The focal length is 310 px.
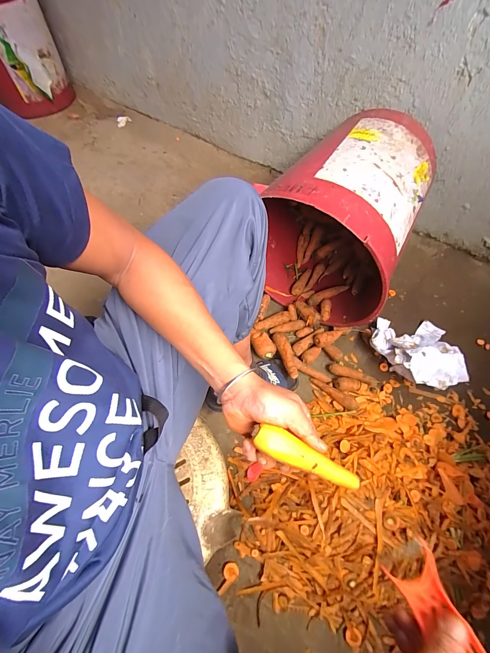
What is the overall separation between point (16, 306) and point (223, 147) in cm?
154.6

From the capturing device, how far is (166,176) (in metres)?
1.442

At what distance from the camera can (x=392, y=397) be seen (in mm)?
863

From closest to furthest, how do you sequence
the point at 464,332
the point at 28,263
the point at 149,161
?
the point at 28,263 → the point at 464,332 → the point at 149,161

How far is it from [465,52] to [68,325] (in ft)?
3.690

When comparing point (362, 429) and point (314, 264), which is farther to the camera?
point (314, 264)

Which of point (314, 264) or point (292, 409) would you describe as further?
point (314, 264)

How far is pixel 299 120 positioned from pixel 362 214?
73.1cm

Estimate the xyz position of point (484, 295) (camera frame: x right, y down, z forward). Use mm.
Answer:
(806, -104, 1028)

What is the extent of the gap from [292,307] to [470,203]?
684 mm

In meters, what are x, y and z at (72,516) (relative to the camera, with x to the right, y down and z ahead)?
(-0.136, 0.150, 0.241)

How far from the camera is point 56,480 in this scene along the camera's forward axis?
23.7 cm

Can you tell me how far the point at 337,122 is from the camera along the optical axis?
108.1cm

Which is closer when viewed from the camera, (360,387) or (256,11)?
(360,387)

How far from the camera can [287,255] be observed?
3.531 feet

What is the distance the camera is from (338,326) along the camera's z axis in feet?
3.055

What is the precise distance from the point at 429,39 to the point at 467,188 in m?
0.427

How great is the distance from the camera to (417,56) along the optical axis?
84.9 cm

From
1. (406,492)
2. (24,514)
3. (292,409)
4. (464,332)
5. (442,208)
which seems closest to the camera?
(24,514)

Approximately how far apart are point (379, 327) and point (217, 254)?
65.8 centimetres

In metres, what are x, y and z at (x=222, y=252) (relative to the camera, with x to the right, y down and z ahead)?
(-0.035, -0.114, 0.471)

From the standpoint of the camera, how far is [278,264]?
3.515 feet

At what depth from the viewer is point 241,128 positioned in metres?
1.349
